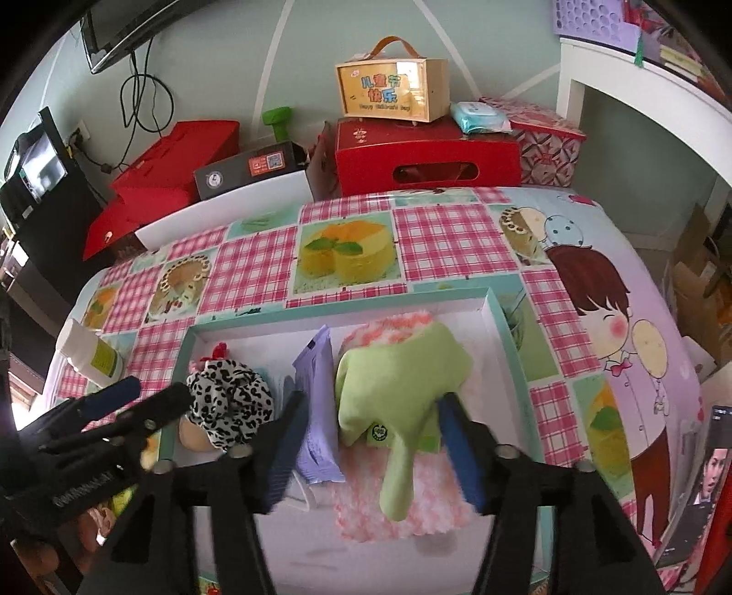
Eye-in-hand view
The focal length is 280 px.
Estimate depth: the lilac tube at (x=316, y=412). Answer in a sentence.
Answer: The lilac tube at (x=316, y=412) appears at a camera distance of 16.6 cm.
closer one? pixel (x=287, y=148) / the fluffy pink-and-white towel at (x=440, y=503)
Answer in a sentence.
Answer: Looking at pixel (x=287, y=148) and the fluffy pink-and-white towel at (x=440, y=503), the camera sits closer to the fluffy pink-and-white towel at (x=440, y=503).
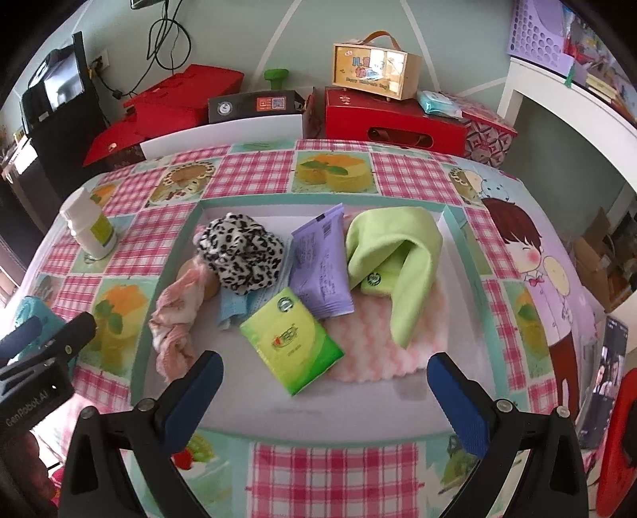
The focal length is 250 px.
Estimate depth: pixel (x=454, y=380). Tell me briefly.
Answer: Pixel (x=454, y=380) appears at a camera distance of 7.7 cm.
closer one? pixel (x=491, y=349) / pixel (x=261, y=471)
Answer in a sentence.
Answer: Looking at pixel (x=491, y=349) and pixel (x=261, y=471), the camera sits closer to pixel (x=261, y=471).
